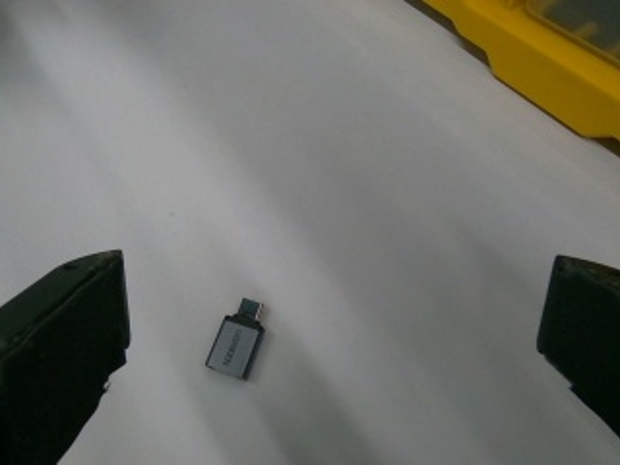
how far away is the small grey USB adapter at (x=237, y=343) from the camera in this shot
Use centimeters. About 14.1 centimeters
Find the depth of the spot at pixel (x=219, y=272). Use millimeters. About 160 millimeters
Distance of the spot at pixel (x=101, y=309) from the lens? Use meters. About 0.074 meters
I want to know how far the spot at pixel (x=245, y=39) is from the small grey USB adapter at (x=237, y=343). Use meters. About 0.161 meters
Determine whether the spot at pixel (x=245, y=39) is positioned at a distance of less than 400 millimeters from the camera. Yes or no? Yes
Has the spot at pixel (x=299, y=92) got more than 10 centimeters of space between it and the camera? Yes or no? Yes
